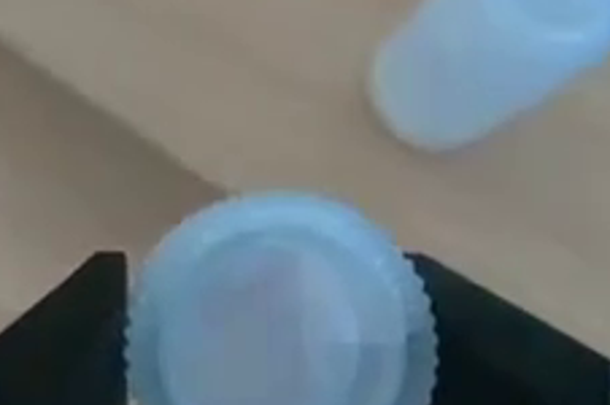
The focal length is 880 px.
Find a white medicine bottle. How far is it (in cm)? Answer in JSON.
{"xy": [276, 336], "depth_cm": 8.7}
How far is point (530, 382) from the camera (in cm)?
7.3
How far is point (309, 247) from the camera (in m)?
0.088
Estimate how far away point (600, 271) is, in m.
0.216
